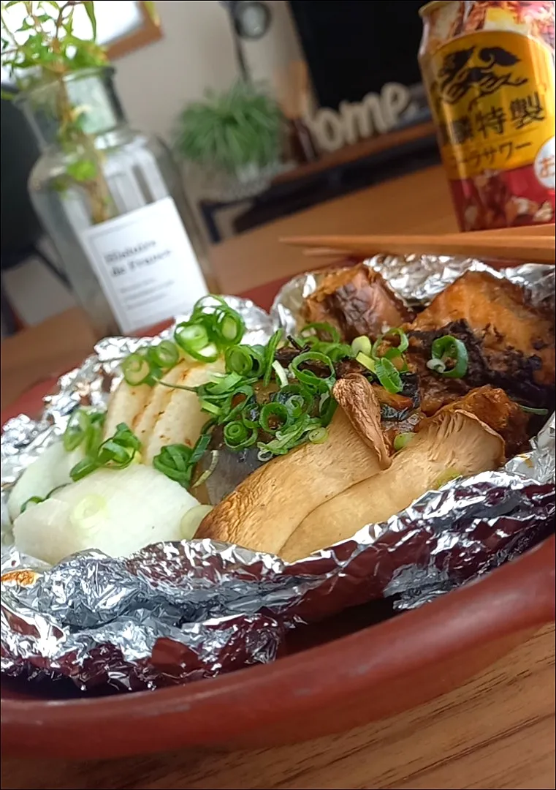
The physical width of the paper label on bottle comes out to 0.049 m.
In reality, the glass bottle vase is 0.073 m wide.
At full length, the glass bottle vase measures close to 0.135 m.
